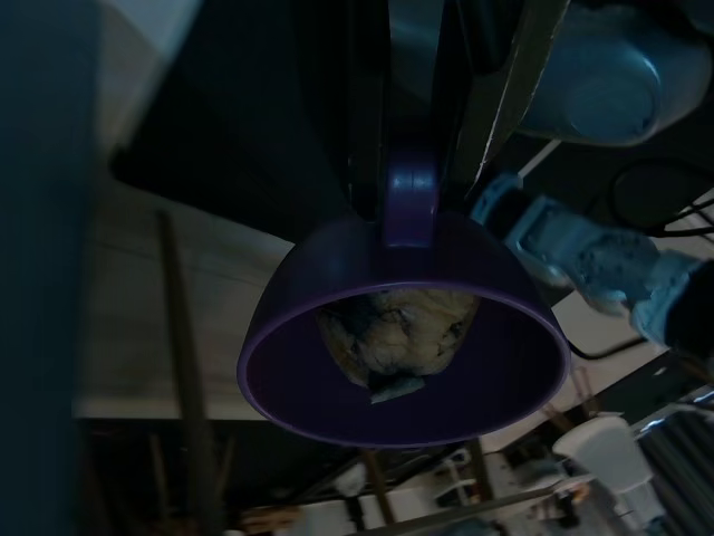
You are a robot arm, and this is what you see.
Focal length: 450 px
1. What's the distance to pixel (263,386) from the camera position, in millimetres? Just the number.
115
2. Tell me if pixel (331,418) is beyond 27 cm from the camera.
No
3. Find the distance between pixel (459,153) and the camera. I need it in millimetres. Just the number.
67
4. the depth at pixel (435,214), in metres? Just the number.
0.075
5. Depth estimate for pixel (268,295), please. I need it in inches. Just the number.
3.9
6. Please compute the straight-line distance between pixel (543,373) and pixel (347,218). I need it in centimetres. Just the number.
6.6
